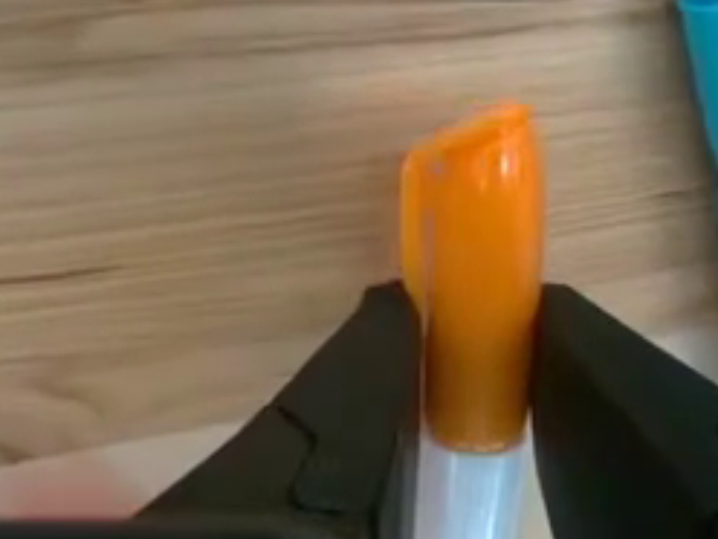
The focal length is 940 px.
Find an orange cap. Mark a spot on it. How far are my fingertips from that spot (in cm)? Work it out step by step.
Where the fingertips would meet: pixel (480, 335), depth ≈ 11.0 cm
Orange cap: pixel (476, 166), depth ≈ 9.5 cm
Ahead = object depth - fingertip depth = 9.5 - 11.0 = -1.5 cm
Right of the fingertips ≈ -0.2 cm
Down from the fingertips ≈ -2.0 cm
Straight-line distance = √(ahead² + right² + down²) = √((-1.5)² + (-0.2)² + (-2.0)²) = 2.5 cm
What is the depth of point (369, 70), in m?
0.111
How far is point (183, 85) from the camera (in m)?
0.105
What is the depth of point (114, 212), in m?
0.106
